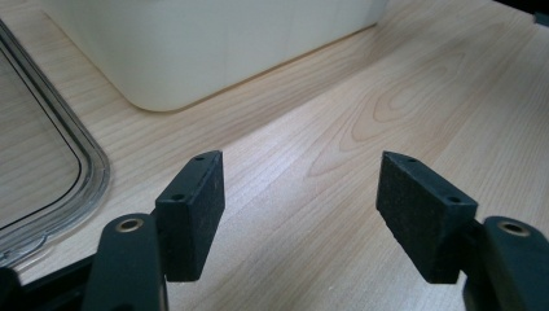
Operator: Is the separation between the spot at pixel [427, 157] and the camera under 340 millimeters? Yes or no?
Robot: yes
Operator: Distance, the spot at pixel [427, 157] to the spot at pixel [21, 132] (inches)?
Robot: 9.4 inches
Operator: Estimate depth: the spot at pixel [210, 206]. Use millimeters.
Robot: I'd estimate 85 millimeters.
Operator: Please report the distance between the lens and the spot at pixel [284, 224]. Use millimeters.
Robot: Around 138 millimeters.
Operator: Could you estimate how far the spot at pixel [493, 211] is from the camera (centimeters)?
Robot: 16.1 centimeters from the camera.
